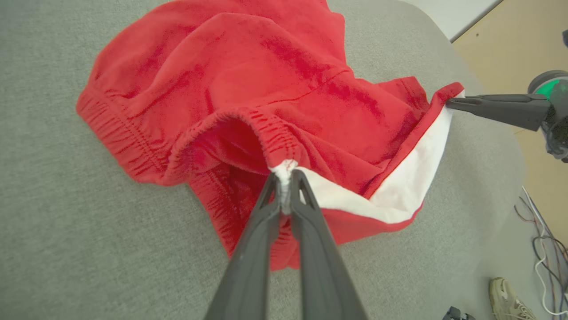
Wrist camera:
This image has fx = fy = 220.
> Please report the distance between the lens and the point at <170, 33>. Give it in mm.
The camera is 168 millimeters from the point at <170, 33>.
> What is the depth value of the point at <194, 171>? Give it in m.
Maybe 0.143 meters.
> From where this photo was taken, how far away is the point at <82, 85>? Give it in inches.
Its depth is about 5.5 inches.
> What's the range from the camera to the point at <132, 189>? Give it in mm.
I'd estimate 128 millimeters.
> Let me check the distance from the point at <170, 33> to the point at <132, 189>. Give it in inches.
Around 4.8 inches.
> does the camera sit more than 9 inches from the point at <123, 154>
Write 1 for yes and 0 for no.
0
